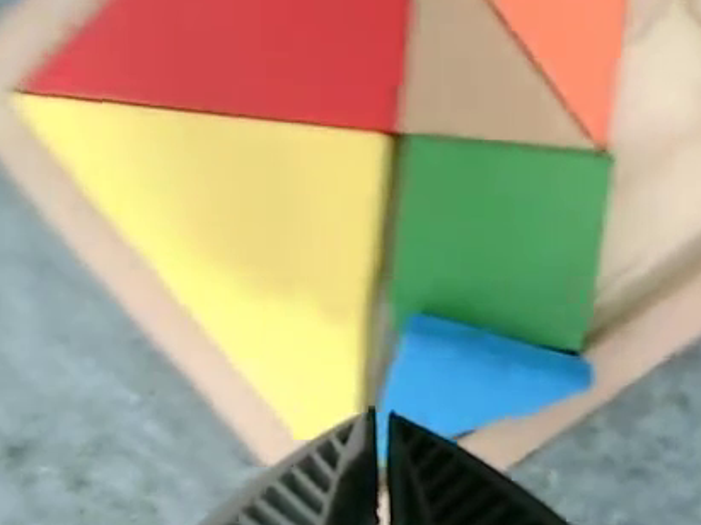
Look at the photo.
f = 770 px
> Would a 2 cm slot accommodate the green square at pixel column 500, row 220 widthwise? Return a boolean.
False
